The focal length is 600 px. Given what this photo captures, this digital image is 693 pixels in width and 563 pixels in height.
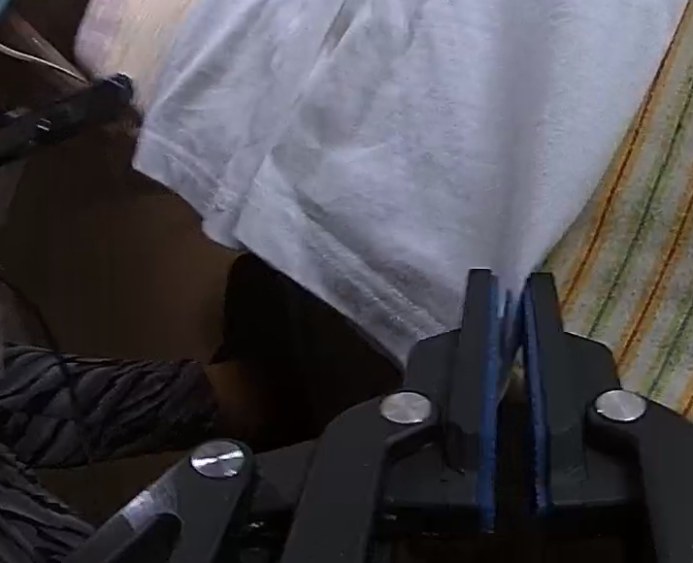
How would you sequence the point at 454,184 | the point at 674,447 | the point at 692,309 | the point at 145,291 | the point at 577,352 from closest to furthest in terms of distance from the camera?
the point at 674,447 < the point at 577,352 < the point at 692,309 < the point at 454,184 < the point at 145,291

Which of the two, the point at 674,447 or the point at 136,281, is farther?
the point at 136,281

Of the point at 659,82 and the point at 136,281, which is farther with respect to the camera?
the point at 136,281

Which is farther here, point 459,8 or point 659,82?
point 459,8

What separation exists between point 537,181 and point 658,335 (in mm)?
46

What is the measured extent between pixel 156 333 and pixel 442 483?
918mm

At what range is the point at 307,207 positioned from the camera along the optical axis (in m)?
0.190

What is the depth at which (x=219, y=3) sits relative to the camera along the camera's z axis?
0.257m

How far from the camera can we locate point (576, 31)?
0.445 ft

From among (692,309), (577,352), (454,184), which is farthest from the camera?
(454,184)

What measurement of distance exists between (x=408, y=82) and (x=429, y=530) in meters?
0.134

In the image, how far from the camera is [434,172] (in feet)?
0.538

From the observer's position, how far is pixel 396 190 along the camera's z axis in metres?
0.170

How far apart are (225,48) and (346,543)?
8.84 inches

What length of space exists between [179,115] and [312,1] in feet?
0.277

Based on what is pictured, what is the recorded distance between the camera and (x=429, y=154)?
16.6 cm

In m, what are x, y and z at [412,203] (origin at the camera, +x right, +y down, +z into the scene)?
(0.018, -0.022, 0.166)

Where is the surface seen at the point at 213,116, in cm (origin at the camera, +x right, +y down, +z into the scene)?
(-5.6, -6.4, 23.9)

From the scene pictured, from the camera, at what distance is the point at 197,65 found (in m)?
0.257

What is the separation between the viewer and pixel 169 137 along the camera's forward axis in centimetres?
26.3

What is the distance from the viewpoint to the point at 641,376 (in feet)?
0.389

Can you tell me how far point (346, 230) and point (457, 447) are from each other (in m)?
0.104

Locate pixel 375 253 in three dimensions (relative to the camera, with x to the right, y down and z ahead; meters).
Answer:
(0.008, -0.008, 0.170)
